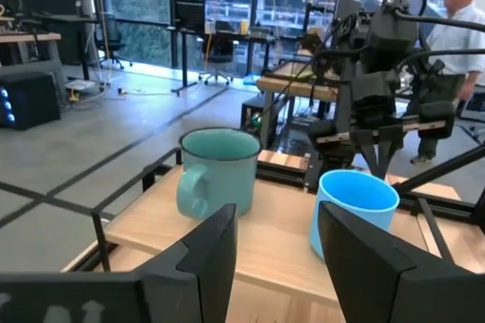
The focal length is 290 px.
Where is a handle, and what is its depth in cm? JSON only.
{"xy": [191, 187], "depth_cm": 34.2}
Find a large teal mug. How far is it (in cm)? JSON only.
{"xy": [222, 149], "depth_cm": 41.8}
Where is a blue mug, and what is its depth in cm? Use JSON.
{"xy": [364, 194], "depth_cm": 35.2}
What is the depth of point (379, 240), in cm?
7.2
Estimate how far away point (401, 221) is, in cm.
44.1
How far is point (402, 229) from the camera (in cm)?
42.7
